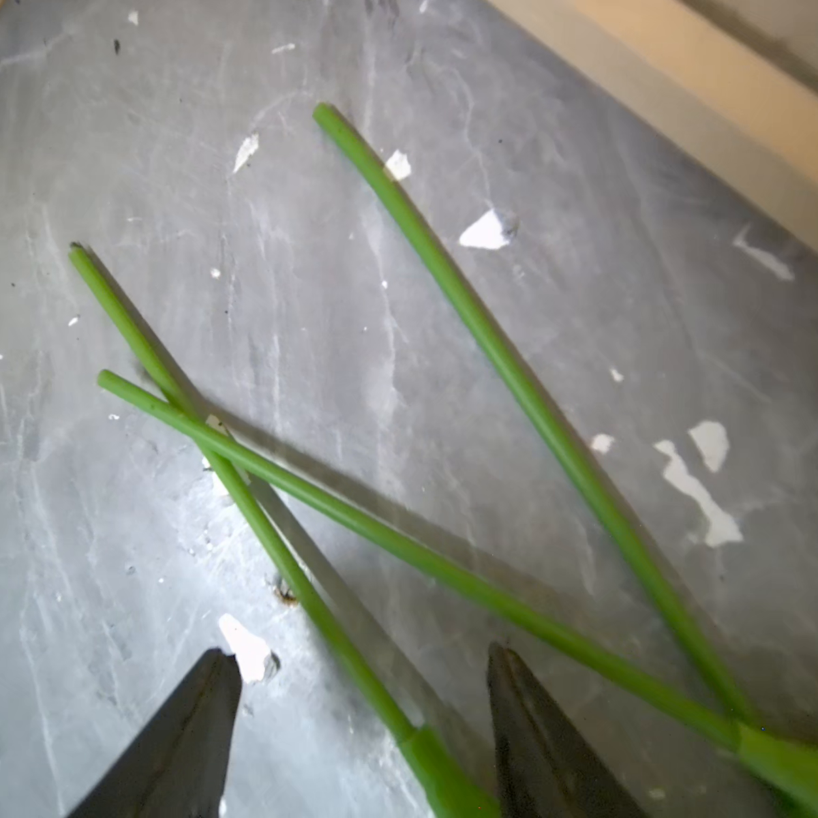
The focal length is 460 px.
how far ahead along the gripper direction is the flowers at <388, 537>
A rough figure will do.
Answer: 0.02 m.
